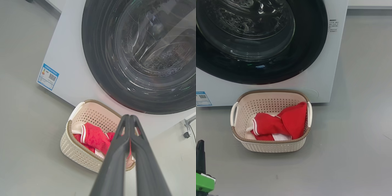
Prompt: Depth to pixel column 171, row 93, please.
Response: ~15.8 inches.

Prompt: Depth to pixel column 186, row 67, please.
Response: ~15.0 inches.

Prompt: Depth to the washing machine @ column 72, row 73, please.
Response: ~19.8 inches.

Prompt: Depth to the basket @ column 75, row 148, please.
Response: ~15.8 inches.

Prompt: Depth to pixel column 126, row 47, please.
Response: ~16.6 inches.

Prompt: Depth to the blue label @ column 47, row 77, please.
Response: ~21.7 inches.

Prompt: How far is the red clothes @ column 94, row 137 from the blue label @ column 47, row 77?
Response: ~11.3 inches.

